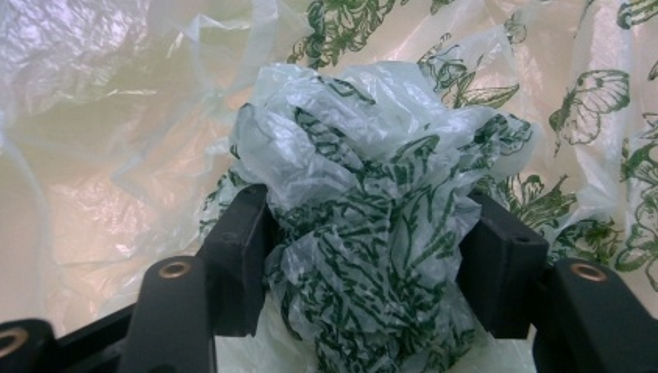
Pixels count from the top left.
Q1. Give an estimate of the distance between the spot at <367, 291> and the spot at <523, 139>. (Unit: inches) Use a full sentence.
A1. The actual distance between the spot at <367, 291> and the spot at <523, 139> is close to 2.2 inches.

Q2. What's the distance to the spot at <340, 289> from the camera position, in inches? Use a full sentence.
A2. The distance from the camera to the spot at <340, 289> is 3.0 inches.

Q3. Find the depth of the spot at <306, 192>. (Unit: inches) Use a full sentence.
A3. In camera coordinates, the spot at <306, 192> has a depth of 3.1 inches.

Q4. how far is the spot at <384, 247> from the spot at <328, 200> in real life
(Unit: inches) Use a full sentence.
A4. The real-world distance between the spot at <328, 200> and the spot at <384, 247> is approximately 0.7 inches.

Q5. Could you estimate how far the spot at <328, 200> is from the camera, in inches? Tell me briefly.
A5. The depth of the spot at <328, 200> is 3.1 inches.

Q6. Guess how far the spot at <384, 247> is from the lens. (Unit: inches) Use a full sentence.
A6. The z-distance from the camera to the spot at <384, 247> is 3.0 inches.

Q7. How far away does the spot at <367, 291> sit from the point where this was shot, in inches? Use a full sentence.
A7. In camera coordinates, the spot at <367, 291> has a depth of 3.0 inches.

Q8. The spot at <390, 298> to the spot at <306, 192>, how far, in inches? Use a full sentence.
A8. Measured point to point, the spot at <390, 298> and the spot at <306, 192> are 1.2 inches apart.

